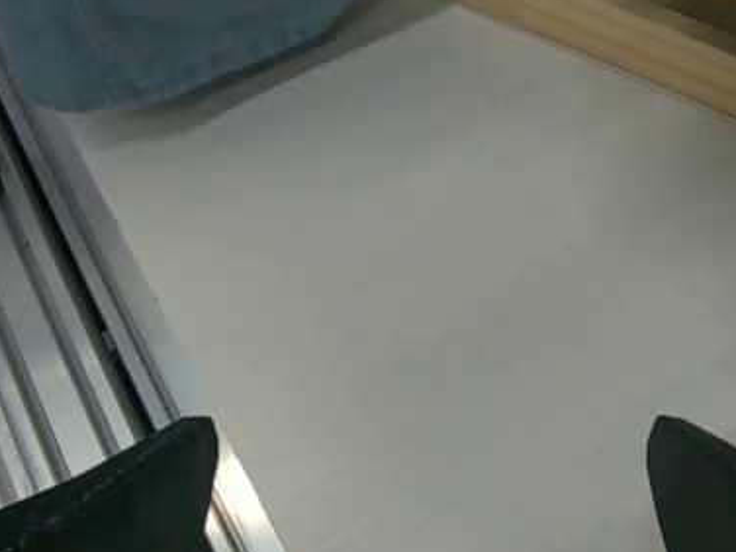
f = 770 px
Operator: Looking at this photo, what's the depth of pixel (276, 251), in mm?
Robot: 488 millimeters from the camera.
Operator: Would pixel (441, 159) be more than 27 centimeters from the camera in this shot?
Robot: yes
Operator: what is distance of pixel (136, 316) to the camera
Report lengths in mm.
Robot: Approximately 479 millimeters.
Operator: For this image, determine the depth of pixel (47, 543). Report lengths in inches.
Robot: It's roughly 3.5 inches from the lens.
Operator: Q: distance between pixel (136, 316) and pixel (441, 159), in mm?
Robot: Roughly 215 millimeters in a straight line.
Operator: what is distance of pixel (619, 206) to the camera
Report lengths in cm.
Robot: The depth is 47.3 centimeters.
